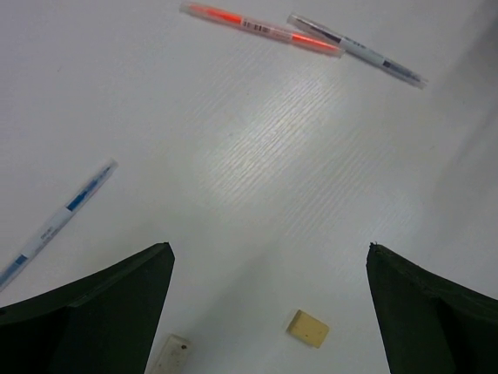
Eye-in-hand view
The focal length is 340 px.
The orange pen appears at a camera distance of 31.4 centimeters.
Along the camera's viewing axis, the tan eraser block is 32.0 centimeters out.
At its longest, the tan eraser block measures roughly 3.5 centimeters.
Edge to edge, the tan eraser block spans 2.3 centimeters.
